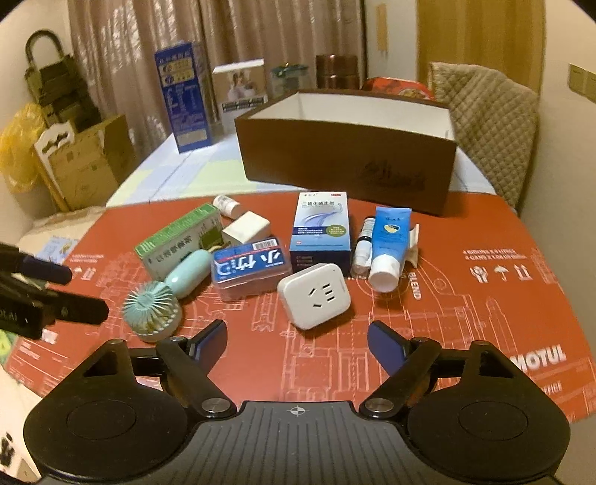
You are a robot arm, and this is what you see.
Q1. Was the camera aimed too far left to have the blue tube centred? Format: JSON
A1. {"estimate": "yes"}

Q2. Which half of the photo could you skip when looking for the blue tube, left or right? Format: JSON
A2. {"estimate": "left"}

